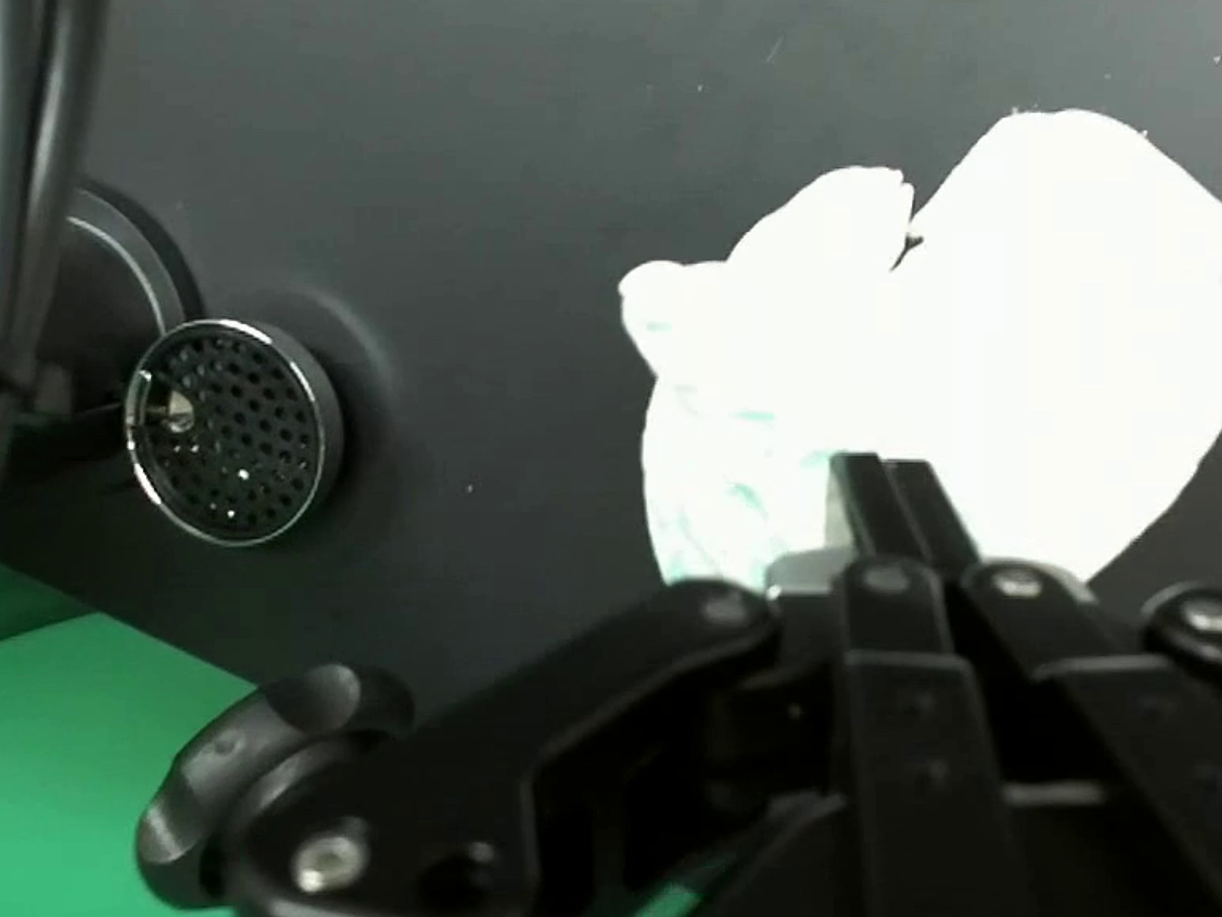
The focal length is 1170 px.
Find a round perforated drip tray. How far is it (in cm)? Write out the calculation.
Position in the image: (231, 410)
Edge pixels: (150, 348), (310, 507)
Span in pixels = √((310 − 150)² + (507 − 348)²) = 226 px
Actual span ≈ 9.1 cm
Depth = focal length × actual span ÷ span in pixels = 1170 × 9.1 ÷ 226 = 47.1 cm
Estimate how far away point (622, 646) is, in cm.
11.4
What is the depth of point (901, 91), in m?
0.406
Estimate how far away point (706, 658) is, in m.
0.112
